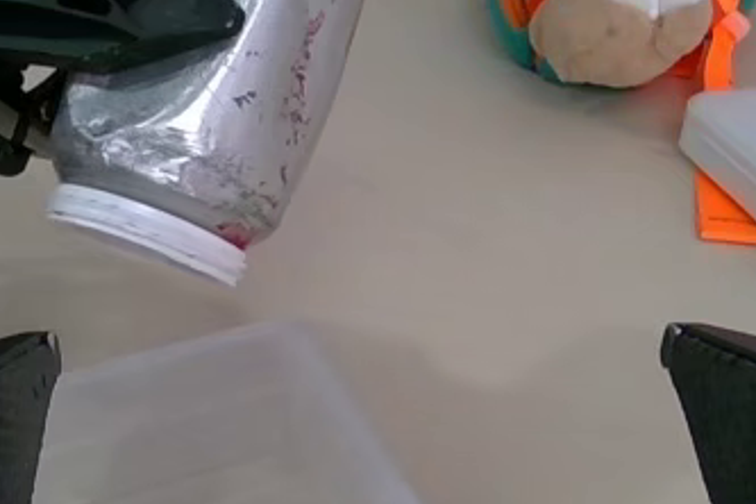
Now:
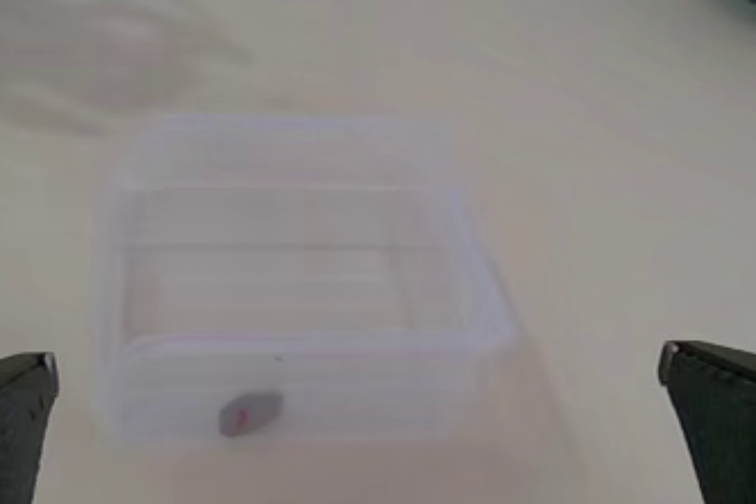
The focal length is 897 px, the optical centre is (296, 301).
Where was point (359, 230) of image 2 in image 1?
[252, 436]
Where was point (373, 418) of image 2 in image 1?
out of view
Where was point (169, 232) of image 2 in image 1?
[55, 496]
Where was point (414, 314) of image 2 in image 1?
out of view
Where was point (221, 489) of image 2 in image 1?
out of view
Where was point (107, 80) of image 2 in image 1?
out of view
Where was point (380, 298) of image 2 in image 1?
out of view
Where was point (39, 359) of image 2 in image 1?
on the gripper
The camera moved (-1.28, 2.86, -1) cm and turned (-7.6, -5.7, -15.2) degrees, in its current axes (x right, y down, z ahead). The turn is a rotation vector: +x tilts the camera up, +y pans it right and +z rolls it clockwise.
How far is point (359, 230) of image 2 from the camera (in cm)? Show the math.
Same point in image 1: (252, 436)
Lens distortion: small
Corrected for the turn = (252, 436) rotated by (7.6, 5.7, 15.2) degrees = (323, 313)
Shift in y = 313 - 230 = 83 px
Pixels from centre = 313 - 301 = 12 px
Depth = (focal length * move down - pixels from centre * move ahead) / shift = (897 * 2.86 - 12 * (-1)) / 83 = (2565.42 - (-12)) / 83 = 2577.42 / 83 = 31.1 cm
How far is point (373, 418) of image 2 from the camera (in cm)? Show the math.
Same point in image 1: out of view, so can't triangulate
Estimated depth: about 24.6 cm
